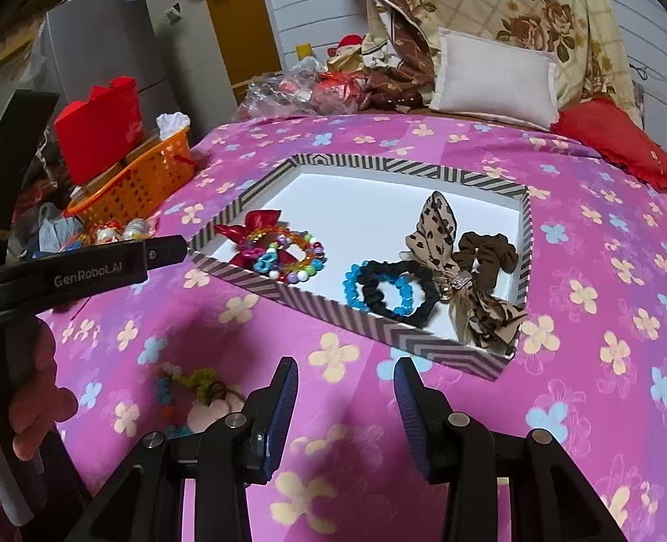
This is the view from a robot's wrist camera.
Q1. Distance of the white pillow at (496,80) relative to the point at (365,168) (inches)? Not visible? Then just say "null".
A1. Approximately 26.5 inches.

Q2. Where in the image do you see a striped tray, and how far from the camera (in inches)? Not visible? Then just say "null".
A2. (320,310), 8.5 inches

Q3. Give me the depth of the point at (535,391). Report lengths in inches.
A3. I'd say 5.9 inches.

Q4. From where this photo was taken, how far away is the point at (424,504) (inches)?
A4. About 4.7 inches.

